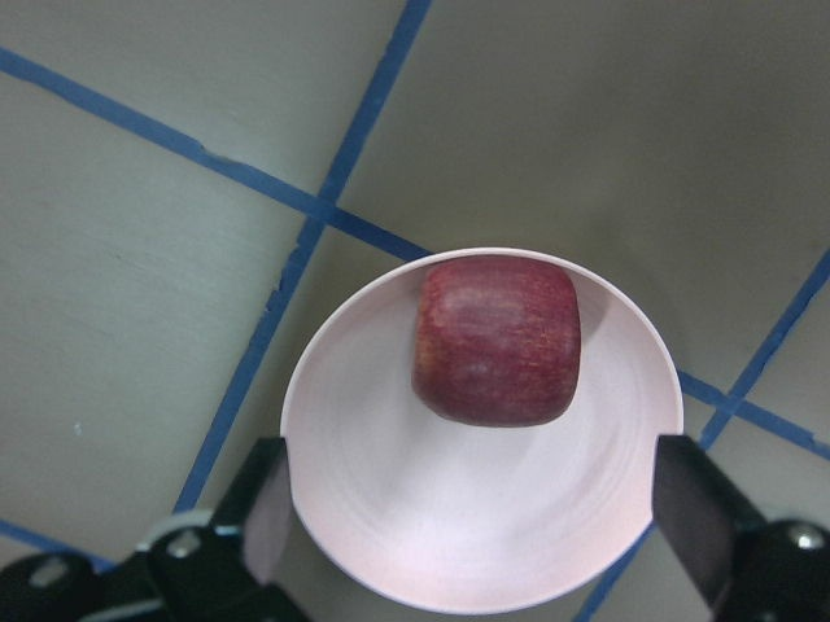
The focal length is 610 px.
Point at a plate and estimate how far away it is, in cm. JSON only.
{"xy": [450, 517], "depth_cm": 33.4}
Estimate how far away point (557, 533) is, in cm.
33.1
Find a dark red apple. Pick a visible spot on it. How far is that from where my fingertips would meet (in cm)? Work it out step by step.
Where the fingertips would meet: at (469, 456), depth: about 15.9 cm
Dark red apple: at (497, 333), depth: about 23.2 cm
Ahead = object depth - fingertip depth = 23.2 - 15.9 = 7.3 cm
Right of the fingertips: about 1.6 cm
Down from the fingertips: about -2.9 cm
Total distance = sqrt(ahead^2 + right^2 + down^2) = sqrt(7.3^2 + 1.6^2 + (-2.9)^2) = 8.0 cm
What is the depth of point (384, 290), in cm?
28.0
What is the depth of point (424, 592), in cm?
32.5
